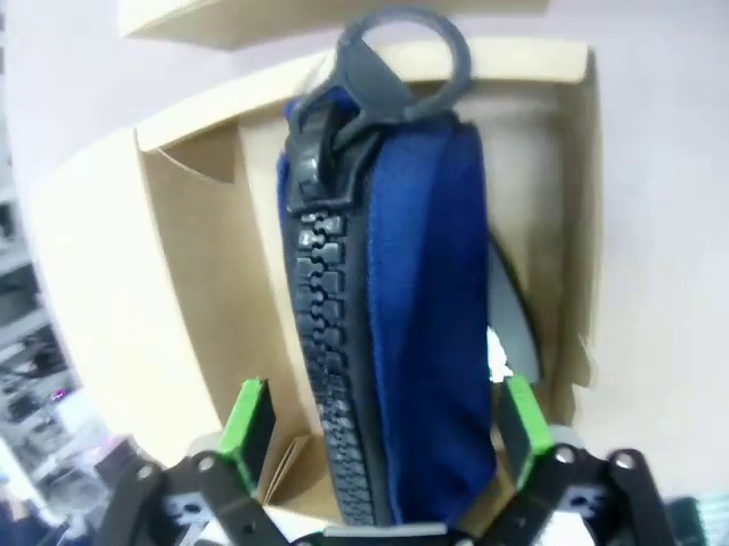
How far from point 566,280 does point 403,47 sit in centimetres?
14.2

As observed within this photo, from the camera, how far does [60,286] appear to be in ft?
0.872

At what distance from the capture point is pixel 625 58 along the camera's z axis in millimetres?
156

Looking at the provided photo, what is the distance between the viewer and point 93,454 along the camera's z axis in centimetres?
165.6

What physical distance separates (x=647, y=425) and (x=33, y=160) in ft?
1.922

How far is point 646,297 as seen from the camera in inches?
7.80

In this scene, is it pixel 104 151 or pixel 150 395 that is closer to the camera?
pixel 104 151

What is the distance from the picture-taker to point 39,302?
1.662 meters

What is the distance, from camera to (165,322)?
0.650 feet

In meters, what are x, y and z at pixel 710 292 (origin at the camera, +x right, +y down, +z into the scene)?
(0.207, 0.007, 0.183)

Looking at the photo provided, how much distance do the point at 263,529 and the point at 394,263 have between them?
77mm

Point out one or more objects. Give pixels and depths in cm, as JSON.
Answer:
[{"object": "navy zip pencil case", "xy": [399, 296], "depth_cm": 11.7}]

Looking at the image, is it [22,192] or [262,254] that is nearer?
[262,254]

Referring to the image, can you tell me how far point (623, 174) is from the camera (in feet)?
0.588

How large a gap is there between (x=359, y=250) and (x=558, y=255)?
0.460 ft

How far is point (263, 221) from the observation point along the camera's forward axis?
0.817ft

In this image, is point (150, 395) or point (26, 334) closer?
point (150, 395)

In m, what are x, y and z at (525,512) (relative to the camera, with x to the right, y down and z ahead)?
(0.036, 0.051, 0.076)
